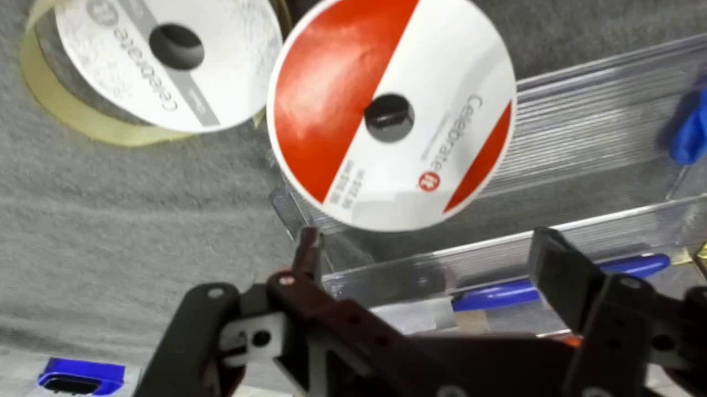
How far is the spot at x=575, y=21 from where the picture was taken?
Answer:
The camera sees the spot at x=575, y=21 at a depth of 188mm.
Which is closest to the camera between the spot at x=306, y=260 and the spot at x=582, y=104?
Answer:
Measured from the camera, the closer of the spot at x=306, y=260 and the spot at x=582, y=104 is the spot at x=306, y=260.
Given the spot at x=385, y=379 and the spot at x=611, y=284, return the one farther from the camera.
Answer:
In terms of distance to the camera, between the spot at x=385, y=379 and the spot at x=611, y=284 the larger belongs to the spot at x=611, y=284.
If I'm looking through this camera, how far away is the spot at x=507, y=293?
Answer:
Relative to the camera, the spot at x=507, y=293 sits at a depth of 281mm.
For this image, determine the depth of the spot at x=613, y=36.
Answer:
The spot at x=613, y=36 is at a depth of 195mm.
